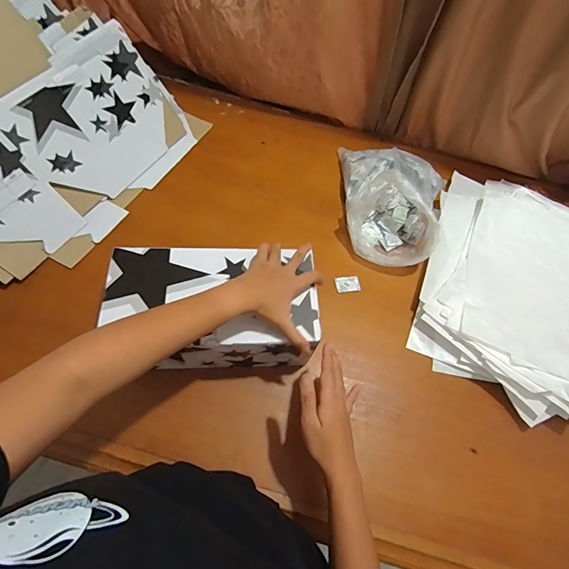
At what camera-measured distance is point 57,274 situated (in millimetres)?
589

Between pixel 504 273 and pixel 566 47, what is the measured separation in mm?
356

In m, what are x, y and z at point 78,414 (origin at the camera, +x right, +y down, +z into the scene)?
(-0.169, 0.107, 0.304)

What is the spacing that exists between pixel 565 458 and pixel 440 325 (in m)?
0.249

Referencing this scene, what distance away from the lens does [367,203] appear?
0.652m

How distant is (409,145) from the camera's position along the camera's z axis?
85.0 centimetres

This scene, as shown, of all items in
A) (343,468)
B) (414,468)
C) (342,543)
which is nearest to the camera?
(342,543)

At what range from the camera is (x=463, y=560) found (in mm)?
466

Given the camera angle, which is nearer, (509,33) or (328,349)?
(328,349)

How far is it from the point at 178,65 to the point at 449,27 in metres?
0.644

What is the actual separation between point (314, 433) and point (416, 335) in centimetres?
27.7

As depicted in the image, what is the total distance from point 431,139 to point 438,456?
0.653 m

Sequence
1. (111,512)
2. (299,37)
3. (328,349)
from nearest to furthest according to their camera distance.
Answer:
(111,512) → (328,349) → (299,37)

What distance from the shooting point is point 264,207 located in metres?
0.707

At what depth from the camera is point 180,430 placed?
50.0 centimetres

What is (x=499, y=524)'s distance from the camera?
0.493 m

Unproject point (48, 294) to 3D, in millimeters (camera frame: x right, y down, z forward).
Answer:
(-362, 15, 569)

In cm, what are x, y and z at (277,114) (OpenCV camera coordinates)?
(-1.6, -38.4, 83.3)

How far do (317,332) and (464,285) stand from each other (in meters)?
0.298

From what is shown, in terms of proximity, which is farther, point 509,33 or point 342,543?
point 509,33

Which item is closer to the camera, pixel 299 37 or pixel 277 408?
pixel 277 408

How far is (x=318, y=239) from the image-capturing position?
68.4 centimetres

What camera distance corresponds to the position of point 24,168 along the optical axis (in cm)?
56.3
